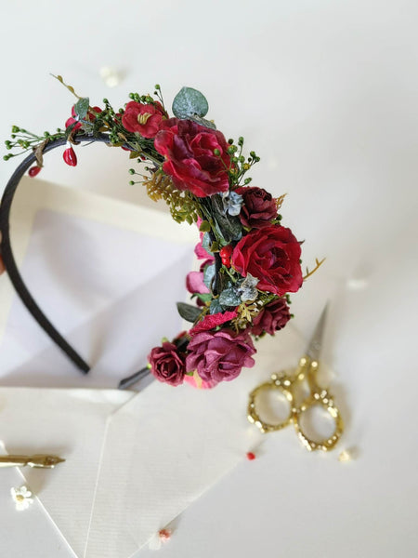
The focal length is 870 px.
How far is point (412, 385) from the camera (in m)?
0.54
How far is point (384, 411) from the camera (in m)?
0.53
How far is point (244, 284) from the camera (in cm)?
42.1
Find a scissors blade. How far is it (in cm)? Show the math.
Pixel: (318, 337)
Edges: (311, 359), (327, 302)
Span in the image = sqrt((327 - 311)^2 + (359 - 302)^2) = 59 px
Real span ≈ 3.5 cm
Depth = focal length * real span / span in the image = 870 * 3.5 / 59 = 51.6 cm
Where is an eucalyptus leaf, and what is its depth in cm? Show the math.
Pixel: (226, 221)
Edges: (212, 196), (235, 239)
Span in the image = sqrt((235 - 212)^2 + (239 - 196)^2) = 49 px
Real span ≈ 2.3 cm
Depth = focal length * real span / span in the image = 870 * 2.3 / 49 = 40.8 cm
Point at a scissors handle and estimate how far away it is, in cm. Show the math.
Pixel: (314, 401)
Edges: (307, 356), (323, 450)
Span in the image = sqrt((323 - 307)^2 + (450 - 356)^2) = 95 px
Real span ≈ 5.6 cm
Depth = focal length * real span / span in the image = 870 * 5.6 / 95 = 51.3 cm
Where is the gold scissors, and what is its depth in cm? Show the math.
Pixel: (290, 395)
Edges: (303, 444), (325, 306)
Span in the image = sqrt((325 - 303)^2 + (444 - 306)^2) = 140 px
Real span ≈ 8.2 cm
Depth = focal length * real span / span in the image = 870 * 8.2 / 140 = 51.0 cm
